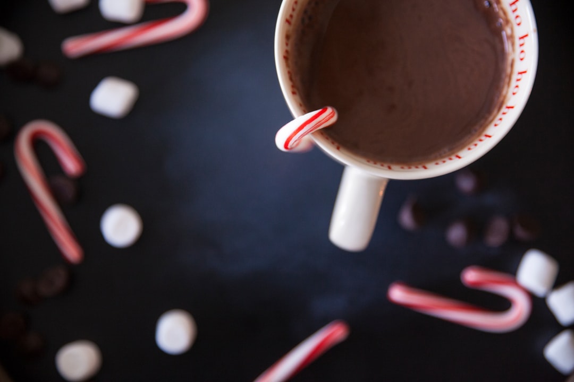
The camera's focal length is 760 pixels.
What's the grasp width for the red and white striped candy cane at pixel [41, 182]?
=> 2.5 centimetres
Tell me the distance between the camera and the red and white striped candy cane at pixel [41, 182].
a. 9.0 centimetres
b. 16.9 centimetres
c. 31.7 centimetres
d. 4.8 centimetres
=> c
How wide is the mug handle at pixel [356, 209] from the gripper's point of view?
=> 1.7 centimetres
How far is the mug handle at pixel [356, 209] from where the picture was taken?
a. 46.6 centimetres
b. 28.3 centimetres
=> b
